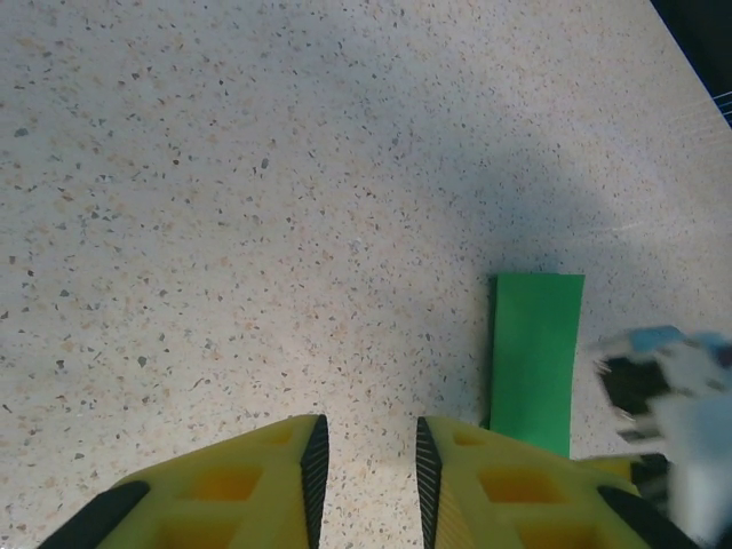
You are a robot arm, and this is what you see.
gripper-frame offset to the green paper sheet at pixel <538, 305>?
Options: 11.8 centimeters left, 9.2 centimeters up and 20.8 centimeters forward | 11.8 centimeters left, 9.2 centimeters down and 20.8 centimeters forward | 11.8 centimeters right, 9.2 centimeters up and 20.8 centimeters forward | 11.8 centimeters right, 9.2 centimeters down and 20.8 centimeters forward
11.8 centimeters right, 9.2 centimeters down and 20.8 centimeters forward
